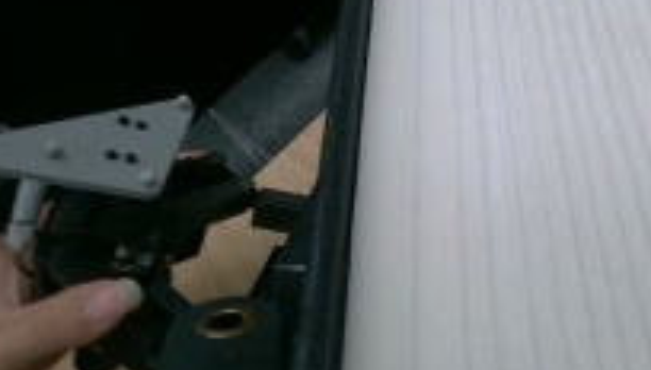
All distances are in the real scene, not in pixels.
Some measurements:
The spot at column 177, row 183 and the spot at column 323, row 17 are 128.0 cm apart.
The camera sees the spot at column 55, row 346 at a depth of 30.1 cm.
When the spot at column 90, row 97 and the spot at column 279, row 113 are compared by distance to the camera, the closer is the spot at column 90, row 97.
Looking at the spot at column 138, row 240 and the spot at column 177, row 183, the camera sits closer to the spot at column 138, row 240.
Between the spot at column 323, row 17 and the spot at column 157, row 349, the one lying at greater depth is the spot at column 323, row 17.
The segment joining the spot at column 279, row 113 and the spot at column 55, row 346 has a length of 130.6 cm.
